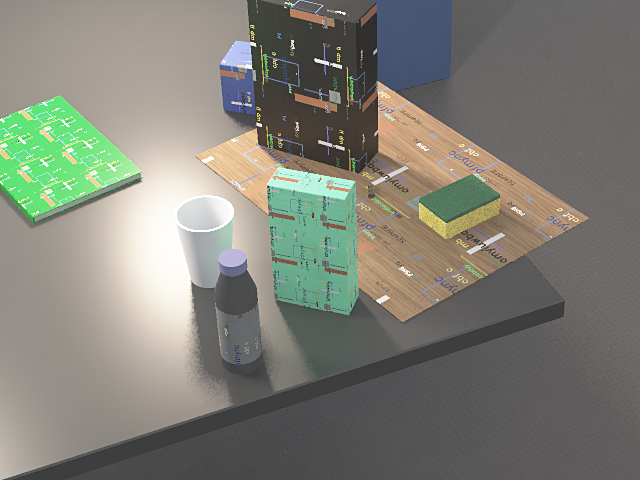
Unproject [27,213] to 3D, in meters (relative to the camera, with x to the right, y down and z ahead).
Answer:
(-0.371, -0.034, 1.820)

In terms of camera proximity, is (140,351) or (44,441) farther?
(140,351)

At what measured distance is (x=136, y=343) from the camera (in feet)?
5.360

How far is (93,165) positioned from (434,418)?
86.7cm

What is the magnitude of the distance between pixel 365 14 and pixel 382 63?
1.477m

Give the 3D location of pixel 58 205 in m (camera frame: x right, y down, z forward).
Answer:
(-0.332, -0.044, 1.826)

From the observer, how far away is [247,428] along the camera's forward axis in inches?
97.37

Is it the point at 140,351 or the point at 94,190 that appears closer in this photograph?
the point at 140,351

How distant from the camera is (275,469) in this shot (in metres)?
2.397

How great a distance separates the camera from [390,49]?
3.204m

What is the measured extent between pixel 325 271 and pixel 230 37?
0.644 metres

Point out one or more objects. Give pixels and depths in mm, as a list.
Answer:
- bottle [237, 314]: 1533 mm
- box [313, 240]: 1604 mm

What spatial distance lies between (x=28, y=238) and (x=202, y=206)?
0.247 m

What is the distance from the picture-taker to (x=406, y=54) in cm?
323.0

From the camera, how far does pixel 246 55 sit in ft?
6.454

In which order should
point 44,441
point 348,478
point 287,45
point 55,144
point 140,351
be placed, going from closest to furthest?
point 44,441
point 140,351
point 287,45
point 55,144
point 348,478

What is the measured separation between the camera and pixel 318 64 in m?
1.797

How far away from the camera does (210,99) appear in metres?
2.025
